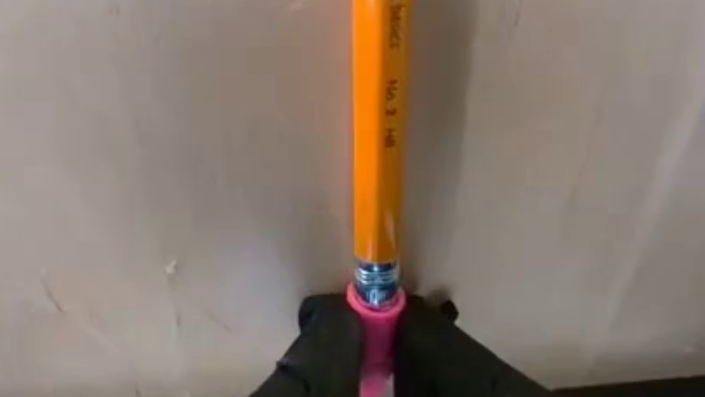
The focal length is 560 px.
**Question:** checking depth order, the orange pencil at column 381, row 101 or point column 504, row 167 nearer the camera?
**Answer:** The orange pencil at column 381, row 101.

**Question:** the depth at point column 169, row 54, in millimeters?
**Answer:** 83mm.

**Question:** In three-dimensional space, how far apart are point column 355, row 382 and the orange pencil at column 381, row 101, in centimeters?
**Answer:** 3.9cm.

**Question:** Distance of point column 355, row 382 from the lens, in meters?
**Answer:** 0.070m.

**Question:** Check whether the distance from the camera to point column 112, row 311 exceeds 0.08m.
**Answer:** Yes.

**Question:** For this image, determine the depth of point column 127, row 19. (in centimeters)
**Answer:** 8.0cm.

